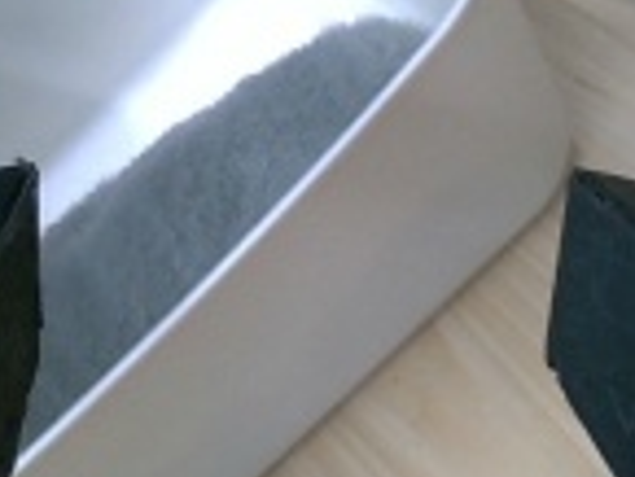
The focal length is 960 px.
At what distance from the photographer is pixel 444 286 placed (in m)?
0.272

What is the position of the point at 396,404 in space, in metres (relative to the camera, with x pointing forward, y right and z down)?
(0.280, 0.021, 0.047)

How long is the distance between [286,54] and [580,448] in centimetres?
16.1

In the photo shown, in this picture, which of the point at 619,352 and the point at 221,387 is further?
the point at 221,387

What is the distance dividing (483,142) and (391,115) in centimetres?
3.9

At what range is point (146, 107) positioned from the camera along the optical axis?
1.274 feet

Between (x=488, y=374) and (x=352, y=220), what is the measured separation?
7.5 cm

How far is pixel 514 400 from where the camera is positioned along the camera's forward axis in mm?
264

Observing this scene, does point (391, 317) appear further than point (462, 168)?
Yes

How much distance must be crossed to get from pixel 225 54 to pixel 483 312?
16.2 cm

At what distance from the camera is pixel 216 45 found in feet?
1.267

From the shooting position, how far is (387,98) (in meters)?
0.203

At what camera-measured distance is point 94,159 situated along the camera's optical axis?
388 mm

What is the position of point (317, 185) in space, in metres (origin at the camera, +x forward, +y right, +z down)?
(0.205, 0.000, -0.011)

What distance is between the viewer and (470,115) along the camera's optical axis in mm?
227

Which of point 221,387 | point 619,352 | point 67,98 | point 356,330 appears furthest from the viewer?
point 67,98

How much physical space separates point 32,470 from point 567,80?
196 millimetres

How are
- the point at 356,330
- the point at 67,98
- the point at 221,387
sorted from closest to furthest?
the point at 221,387 < the point at 356,330 < the point at 67,98

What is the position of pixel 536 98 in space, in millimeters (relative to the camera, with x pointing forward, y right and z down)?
(249, 55, -36)

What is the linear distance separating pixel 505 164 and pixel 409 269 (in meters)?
0.037

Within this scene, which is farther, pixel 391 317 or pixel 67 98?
pixel 67 98

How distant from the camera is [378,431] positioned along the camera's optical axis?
278 mm

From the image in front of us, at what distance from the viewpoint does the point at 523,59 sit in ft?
0.774
